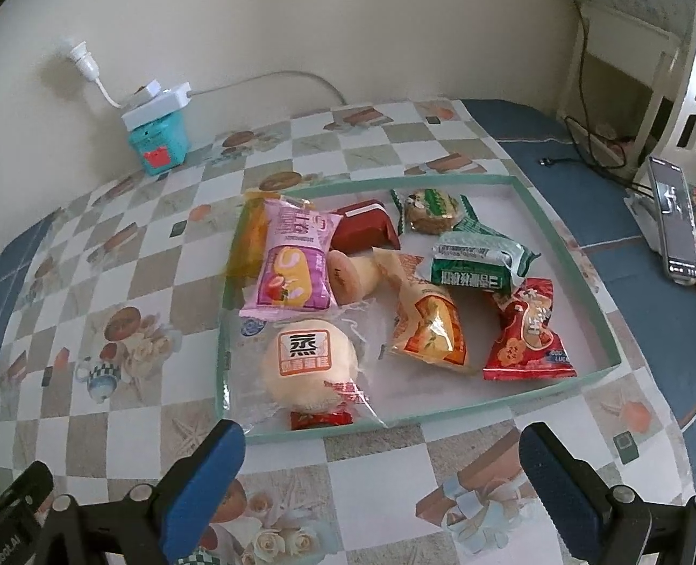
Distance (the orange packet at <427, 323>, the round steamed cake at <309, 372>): 0.082m.
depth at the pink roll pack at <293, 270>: 0.211m.
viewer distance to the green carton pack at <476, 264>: 0.204m.
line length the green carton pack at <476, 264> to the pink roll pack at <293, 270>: 0.118m.
